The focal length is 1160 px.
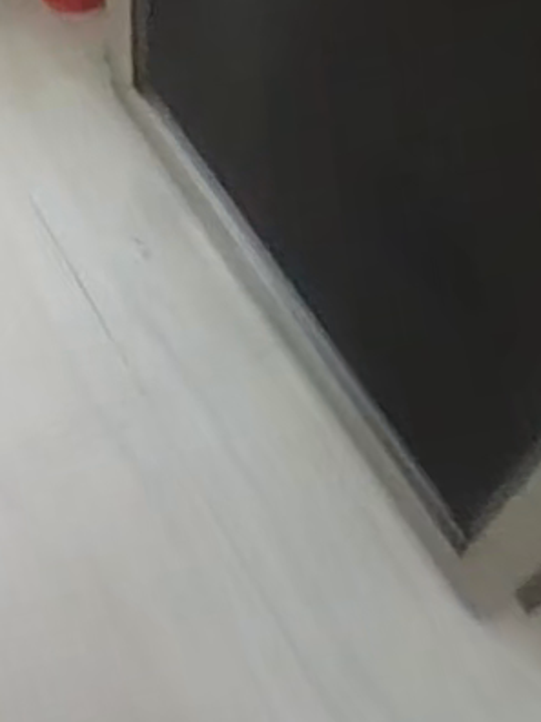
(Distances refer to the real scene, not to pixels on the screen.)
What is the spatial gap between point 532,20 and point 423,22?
0.553ft

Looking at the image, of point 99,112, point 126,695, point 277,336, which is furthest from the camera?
point 99,112

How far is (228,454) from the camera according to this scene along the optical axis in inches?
64.34

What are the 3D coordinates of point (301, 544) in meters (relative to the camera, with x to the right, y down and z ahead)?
(0.041, 0.251, 1.602)

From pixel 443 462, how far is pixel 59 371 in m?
0.557

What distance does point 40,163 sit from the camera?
182.9 cm

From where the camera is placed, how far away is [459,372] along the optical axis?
148.0 centimetres

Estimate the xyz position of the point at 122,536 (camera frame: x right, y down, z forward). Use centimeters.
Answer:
(-20.1, 24.0, 156.7)

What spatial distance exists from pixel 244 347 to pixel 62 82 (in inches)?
22.26

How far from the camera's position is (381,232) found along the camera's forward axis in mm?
1512

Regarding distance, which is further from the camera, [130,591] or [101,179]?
[101,179]

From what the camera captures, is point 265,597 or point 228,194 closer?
point 265,597

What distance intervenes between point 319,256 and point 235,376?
0.693 ft

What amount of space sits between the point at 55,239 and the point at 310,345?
440mm

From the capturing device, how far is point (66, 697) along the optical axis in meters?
1.495

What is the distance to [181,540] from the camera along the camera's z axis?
158.4 cm

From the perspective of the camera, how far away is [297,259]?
1679mm

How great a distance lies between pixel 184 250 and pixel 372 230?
0.346 metres

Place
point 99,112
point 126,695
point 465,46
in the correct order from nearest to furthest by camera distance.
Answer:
point 465,46, point 126,695, point 99,112

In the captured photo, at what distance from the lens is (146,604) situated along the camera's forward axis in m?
1.538

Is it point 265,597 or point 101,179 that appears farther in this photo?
point 101,179

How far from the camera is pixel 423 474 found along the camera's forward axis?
1591 millimetres

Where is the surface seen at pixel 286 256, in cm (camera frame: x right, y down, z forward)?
(2.2, -15.2, 169.5)
